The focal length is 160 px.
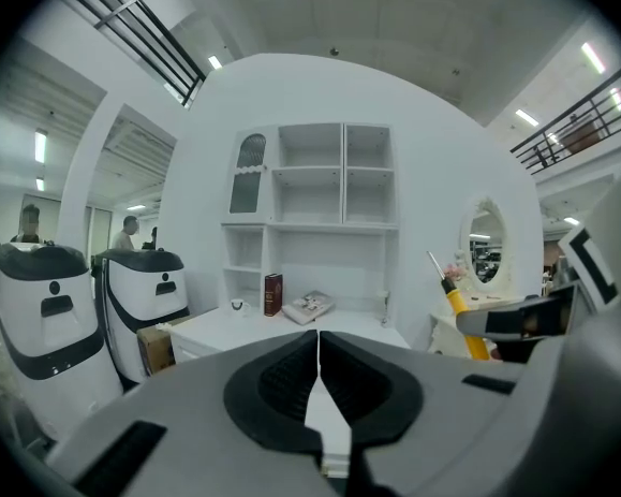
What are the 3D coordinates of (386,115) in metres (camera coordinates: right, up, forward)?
(0.609, 1.089, 1.022)

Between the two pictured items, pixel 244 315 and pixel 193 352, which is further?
pixel 244 315

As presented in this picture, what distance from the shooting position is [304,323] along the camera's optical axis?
0.77m

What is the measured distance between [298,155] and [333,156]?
0.26m

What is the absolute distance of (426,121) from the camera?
96.9 centimetres

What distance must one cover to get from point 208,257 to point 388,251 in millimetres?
1345

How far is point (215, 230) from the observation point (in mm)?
1214

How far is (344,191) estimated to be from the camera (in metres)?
0.81

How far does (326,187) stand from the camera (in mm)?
1070

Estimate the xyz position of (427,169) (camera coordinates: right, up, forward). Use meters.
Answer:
(0.856, 0.591, 0.963)

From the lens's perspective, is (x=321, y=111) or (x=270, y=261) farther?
(x=321, y=111)

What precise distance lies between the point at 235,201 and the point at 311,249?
565 mm

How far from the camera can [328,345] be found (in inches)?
3.60

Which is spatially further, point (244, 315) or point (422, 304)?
point (422, 304)

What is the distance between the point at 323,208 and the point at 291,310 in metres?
0.67

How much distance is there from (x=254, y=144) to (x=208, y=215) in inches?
27.97

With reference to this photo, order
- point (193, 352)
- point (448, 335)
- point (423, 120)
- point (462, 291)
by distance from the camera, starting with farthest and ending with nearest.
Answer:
point (423, 120)
point (462, 291)
point (448, 335)
point (193, 352)

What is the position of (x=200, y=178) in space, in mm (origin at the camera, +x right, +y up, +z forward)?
(-1023, 645, 1276)

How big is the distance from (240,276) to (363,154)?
124.4 cm

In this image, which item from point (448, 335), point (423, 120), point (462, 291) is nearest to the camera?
point (448, 335)

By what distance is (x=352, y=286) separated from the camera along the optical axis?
101.8cm

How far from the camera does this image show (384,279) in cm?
96.1

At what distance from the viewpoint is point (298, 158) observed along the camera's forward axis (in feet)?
3.64
